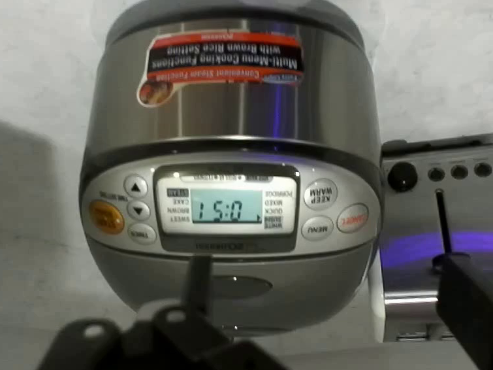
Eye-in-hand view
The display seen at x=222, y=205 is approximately 2.1cm in width.
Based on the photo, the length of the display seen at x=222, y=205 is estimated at 4.3cm.
